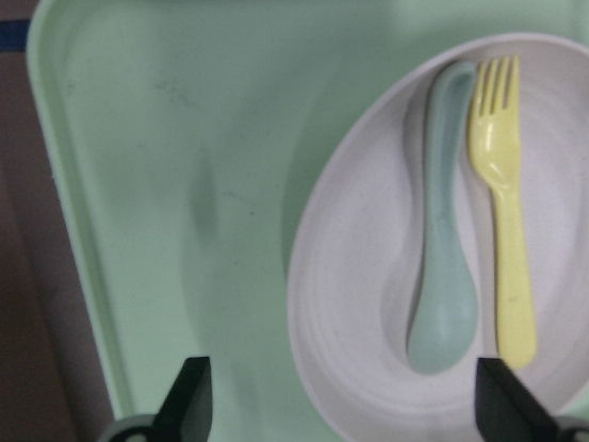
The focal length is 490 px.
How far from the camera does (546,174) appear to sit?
263 millimetres

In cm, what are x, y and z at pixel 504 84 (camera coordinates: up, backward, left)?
(6.0, -21.7, -9.3)

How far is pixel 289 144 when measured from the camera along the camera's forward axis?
219 millimetres

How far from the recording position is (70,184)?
0.19 metres

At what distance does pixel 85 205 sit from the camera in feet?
0.66

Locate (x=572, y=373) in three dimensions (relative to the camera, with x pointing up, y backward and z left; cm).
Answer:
(-8.5, -27.6, -15.6)

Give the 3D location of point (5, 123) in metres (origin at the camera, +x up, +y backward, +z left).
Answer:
(0.038, -0.188, 0.111)

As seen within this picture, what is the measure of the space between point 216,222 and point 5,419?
4.94 inches

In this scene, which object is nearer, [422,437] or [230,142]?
[230,142]

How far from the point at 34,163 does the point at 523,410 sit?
0.19 meters

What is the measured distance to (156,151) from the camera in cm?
20.5

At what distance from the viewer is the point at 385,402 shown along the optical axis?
262 mm

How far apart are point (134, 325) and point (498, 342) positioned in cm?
19.0

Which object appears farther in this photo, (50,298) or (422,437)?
(422,437)

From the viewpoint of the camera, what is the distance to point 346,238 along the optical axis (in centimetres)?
23.6

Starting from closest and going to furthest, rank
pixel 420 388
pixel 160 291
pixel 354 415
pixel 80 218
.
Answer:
pixel 80 218 < pixel 160 291 < pixel 354 415 < pixel 420 388

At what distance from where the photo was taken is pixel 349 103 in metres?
0.22

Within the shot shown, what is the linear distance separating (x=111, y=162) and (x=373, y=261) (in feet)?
0.42

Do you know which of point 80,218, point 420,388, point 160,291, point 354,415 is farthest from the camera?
point 420,388

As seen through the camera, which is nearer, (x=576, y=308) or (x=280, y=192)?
(x=280, y=192)

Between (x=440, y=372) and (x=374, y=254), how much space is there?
3.14 inches

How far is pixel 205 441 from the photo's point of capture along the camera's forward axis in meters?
0.14

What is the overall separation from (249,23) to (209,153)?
0.06 m
